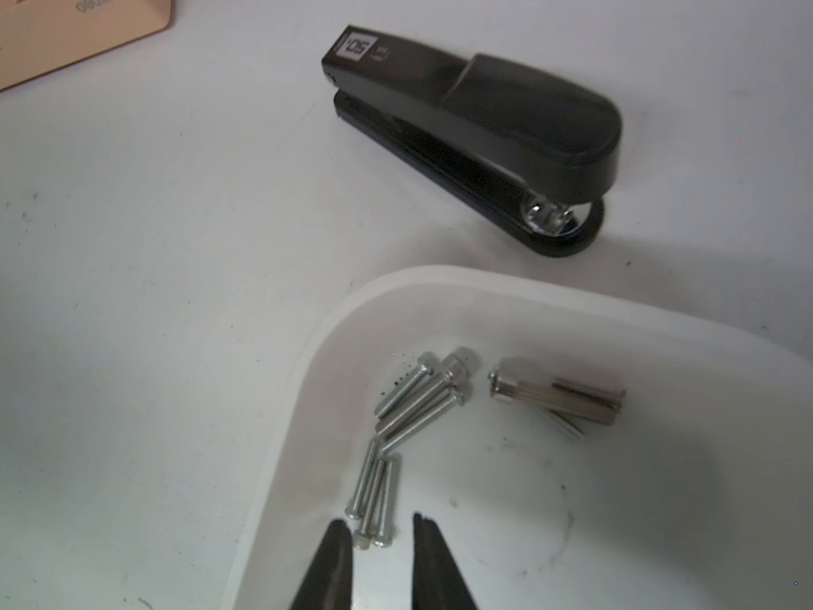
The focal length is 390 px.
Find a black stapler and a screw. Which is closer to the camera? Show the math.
Black stapler: at (512, 137), depth ~ 13.5 cm
Screw: at (454, 372), depth ~ 17.6 cm
Comparison: 13.5 < 17.6
Closer: black stapler
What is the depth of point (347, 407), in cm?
17.3
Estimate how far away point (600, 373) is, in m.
0.163
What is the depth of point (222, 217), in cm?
23.3
